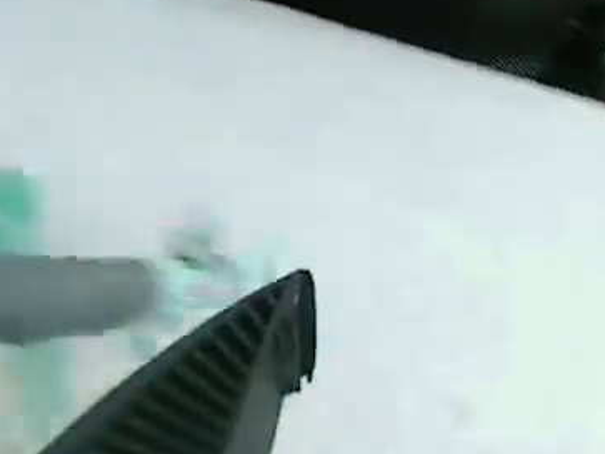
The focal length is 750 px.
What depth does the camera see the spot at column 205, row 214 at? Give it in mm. 409 mm.
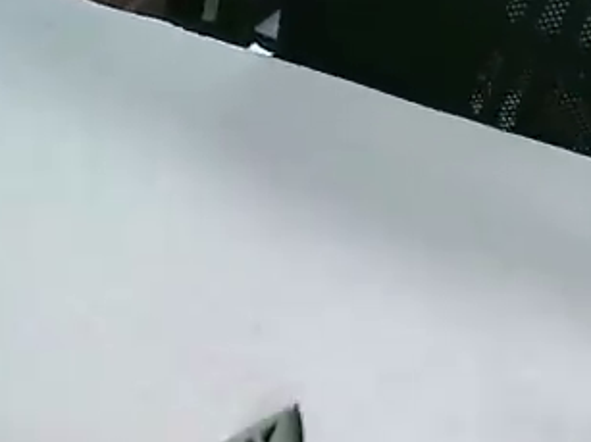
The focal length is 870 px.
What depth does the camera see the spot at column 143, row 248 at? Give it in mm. 337 mm.
